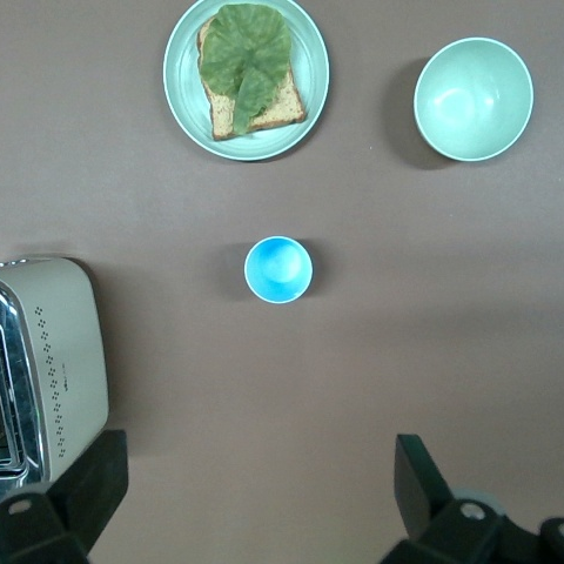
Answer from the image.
Input: In the direction the gripper is pointing, how far off is the toaster @ column 9, row 370 (cm)?
Output: 27.6
Input: does the gripper need to shift right to line up with the toaster @ column 9, row 370
Output: nope
